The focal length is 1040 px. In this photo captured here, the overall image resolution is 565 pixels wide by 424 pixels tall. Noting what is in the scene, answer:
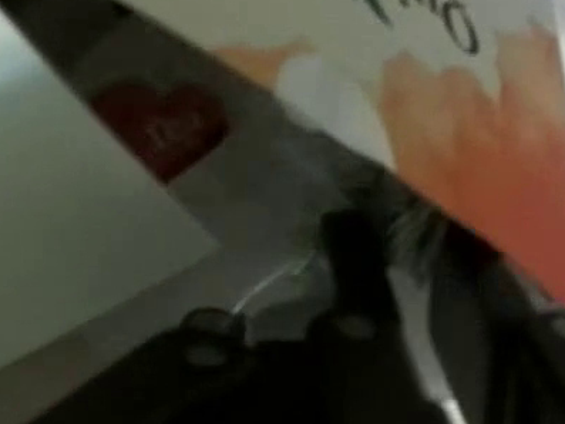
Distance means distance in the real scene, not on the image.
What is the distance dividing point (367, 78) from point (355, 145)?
0.014m

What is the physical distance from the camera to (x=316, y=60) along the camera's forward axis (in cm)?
13.3

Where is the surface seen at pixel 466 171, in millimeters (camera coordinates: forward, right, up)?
(151, 26, 6)

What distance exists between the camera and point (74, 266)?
149 millimetres

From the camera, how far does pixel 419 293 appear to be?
166 mm

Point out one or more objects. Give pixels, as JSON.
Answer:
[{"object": "pale strip", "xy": [429, 343]}, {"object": "wrapper", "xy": [164, 123]}]

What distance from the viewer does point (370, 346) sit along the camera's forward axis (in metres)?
0.125

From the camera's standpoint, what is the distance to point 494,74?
0.573 ft

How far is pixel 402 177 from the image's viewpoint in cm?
13.5

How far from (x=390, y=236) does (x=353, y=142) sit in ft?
0.125

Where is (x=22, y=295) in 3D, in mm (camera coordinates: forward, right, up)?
(154, -39, -12)

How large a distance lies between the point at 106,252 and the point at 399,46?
0.051 m

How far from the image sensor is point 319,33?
137 mm

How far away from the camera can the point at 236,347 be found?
0.123m

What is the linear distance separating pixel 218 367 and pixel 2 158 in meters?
0.041
